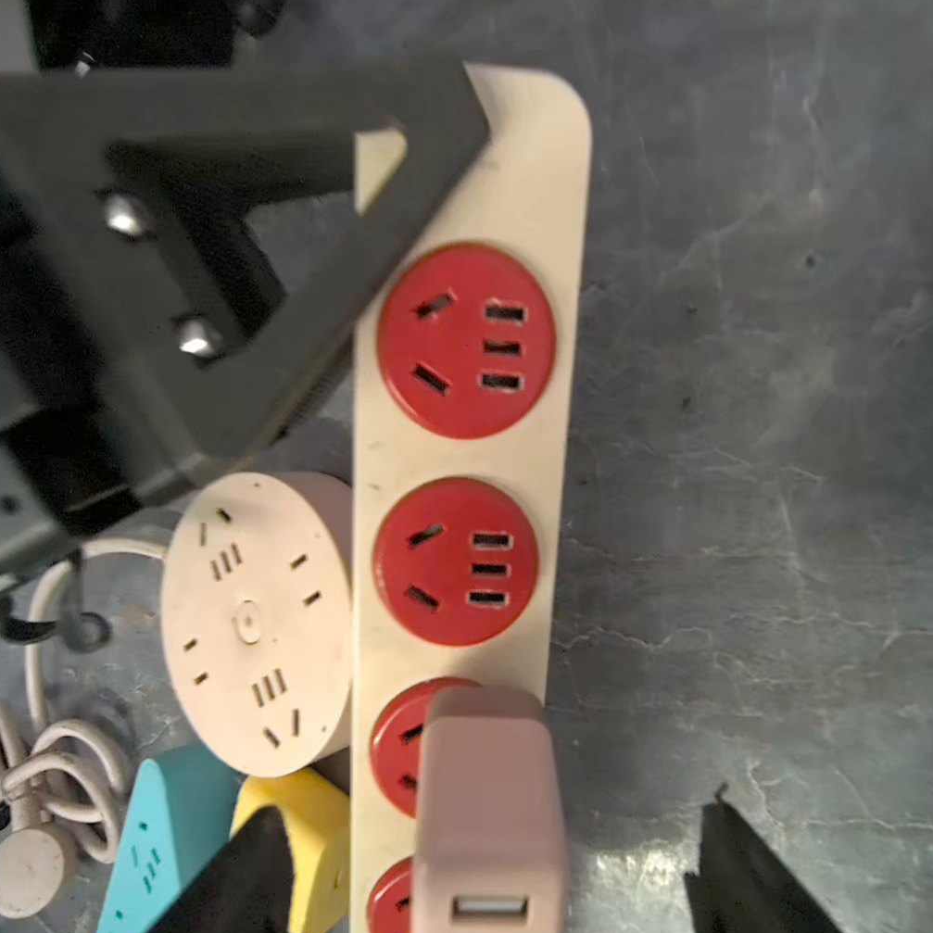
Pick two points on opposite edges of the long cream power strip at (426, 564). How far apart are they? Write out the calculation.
Physical size ≈ 4.1 cm
Edge pixels: (353, 559), (554, 575)
Size in the image = √((554 − 353)² + (575 − 559)²) = 202 px
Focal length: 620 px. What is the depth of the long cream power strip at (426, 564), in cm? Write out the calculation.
Distance from the camera = focal length × physical size ÷ size in the image = 620 × 4.1 ÷ 202 = 12.6 cm
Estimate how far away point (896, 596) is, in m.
0.15
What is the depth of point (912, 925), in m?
0.15
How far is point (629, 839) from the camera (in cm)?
18.5
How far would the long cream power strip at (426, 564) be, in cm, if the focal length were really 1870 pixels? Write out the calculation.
Distance from the camera = focal length × physical size ÷ size in the image = 1870 × 4.1 ÷ 202 = 38.0 cm
